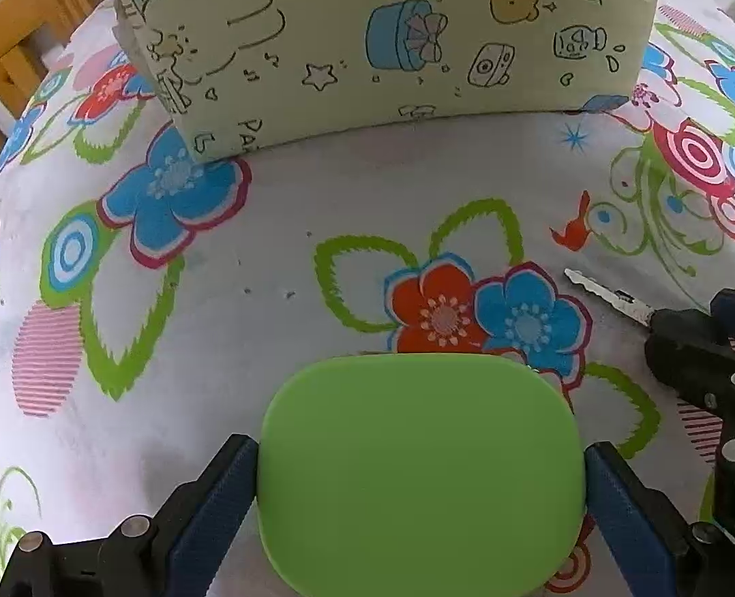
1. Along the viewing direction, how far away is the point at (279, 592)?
Around 10.6cm.
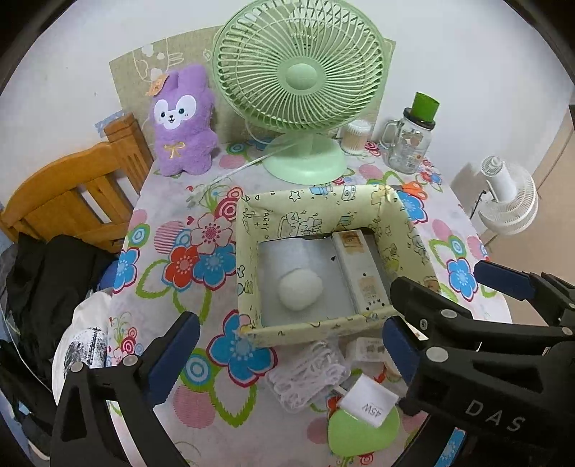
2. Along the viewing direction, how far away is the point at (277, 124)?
Around 27.3cm.
